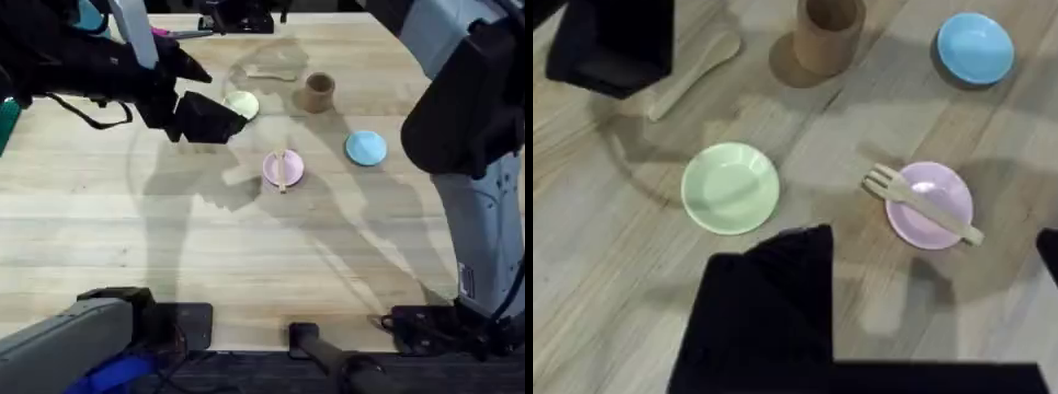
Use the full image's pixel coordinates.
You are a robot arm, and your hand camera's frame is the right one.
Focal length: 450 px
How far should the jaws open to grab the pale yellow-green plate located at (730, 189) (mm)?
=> approximately 79 millimetres
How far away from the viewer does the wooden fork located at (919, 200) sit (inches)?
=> approximately 15.3 inches
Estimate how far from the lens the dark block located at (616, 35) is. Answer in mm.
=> approximately 195 millimetres
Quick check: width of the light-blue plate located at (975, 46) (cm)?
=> approximately 8.5 centimetres
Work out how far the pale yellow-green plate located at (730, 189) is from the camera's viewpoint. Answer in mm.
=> approximately 379 millimetres
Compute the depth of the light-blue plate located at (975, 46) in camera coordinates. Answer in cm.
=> approximately 45.3 centimetres
